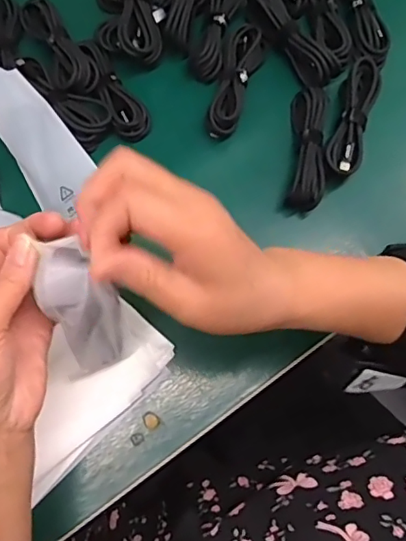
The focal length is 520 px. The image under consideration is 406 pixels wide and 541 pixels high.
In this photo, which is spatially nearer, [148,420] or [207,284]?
[207,284]

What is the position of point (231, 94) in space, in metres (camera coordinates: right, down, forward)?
(0.024, -0.155, 0.455)

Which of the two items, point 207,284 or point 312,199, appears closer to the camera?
point 207,284

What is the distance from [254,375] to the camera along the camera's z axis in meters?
0.407

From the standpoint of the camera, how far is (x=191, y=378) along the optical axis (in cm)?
40.0

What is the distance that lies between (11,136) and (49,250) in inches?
7.77

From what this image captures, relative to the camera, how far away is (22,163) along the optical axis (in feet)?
1.376

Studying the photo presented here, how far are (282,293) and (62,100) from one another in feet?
0.884

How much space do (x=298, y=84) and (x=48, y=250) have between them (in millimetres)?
312

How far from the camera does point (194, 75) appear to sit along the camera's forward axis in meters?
0.473

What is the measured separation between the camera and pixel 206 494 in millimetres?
406

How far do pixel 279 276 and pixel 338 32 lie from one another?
0.296 metres

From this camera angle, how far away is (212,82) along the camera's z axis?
46.9 cm

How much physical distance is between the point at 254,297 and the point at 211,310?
24 mm

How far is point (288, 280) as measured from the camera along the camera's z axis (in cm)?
29.5

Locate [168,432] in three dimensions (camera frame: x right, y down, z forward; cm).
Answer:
(-2.6, 11.8, 39.0)

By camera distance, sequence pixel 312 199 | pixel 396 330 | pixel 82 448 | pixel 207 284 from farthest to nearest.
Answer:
pixel 312 199 > pixel 82 448 > pixel 396 330 > pixel 207 284

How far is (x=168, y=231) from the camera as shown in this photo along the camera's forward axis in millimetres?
249

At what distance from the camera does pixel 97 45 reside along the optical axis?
17.94 inches

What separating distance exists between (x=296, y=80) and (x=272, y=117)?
1.60 inches

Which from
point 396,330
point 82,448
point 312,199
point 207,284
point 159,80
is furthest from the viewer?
point 159,80

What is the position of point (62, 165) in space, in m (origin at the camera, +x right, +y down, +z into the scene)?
(-0.112, -0.084, 0.402)

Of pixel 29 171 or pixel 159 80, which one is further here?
pixel 159 80
